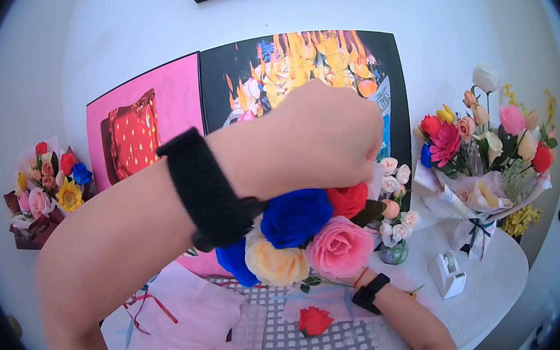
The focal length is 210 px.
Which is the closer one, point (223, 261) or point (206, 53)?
point (223, 261)

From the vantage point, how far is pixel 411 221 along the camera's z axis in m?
0.372

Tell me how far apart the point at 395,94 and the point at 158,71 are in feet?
1.836

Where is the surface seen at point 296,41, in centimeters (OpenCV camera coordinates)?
(3.5, -28.2, 36.9)

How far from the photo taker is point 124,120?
0.409 m

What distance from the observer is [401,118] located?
40.1 centimetres

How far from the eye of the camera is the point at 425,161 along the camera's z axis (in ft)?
1.220

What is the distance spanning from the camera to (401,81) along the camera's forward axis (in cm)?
38.1

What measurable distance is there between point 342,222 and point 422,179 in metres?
0.354

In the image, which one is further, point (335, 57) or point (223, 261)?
point (335, 57)

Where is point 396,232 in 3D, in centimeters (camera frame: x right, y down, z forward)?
(25.1, 12.7, 38.2)

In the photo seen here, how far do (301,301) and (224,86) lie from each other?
0.485m

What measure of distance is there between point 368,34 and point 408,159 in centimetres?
31.0

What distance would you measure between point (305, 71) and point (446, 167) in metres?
0.378

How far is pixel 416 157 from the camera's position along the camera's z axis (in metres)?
0.424

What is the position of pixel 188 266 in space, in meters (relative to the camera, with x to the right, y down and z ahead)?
(-0.246, 0.249, 0.477)

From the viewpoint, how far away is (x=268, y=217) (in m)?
0.164

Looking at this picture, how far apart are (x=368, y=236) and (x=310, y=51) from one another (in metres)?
0.378

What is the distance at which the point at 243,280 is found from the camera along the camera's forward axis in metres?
0.197

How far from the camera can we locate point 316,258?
0.155 metres
